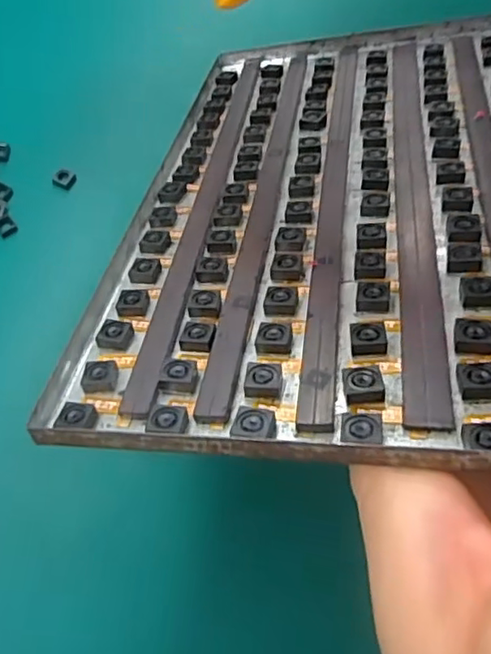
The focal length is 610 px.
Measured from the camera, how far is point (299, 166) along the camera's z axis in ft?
0.76

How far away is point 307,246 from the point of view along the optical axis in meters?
0.20

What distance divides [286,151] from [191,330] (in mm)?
104

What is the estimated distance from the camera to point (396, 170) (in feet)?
0.72

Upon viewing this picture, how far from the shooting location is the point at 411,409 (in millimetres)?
138

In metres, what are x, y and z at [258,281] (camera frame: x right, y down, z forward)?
(0.003, -0.012, 0.184)

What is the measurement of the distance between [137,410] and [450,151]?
14.4 centimetres

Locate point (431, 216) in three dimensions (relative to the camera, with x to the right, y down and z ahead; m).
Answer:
(0.055, -0.032, 0.199)

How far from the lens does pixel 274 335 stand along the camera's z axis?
161mm

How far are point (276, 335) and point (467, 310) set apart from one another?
0.05 m

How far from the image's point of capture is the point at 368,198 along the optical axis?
0.20 m

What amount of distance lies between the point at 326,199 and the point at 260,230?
0.087 ft

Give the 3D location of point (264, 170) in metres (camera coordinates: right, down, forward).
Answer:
(0.006, -0.057, 0.233)

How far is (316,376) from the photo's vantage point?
0.15m

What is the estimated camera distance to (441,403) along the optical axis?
5.42 inches

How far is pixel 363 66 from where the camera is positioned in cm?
29.8

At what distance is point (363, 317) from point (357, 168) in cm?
8.3
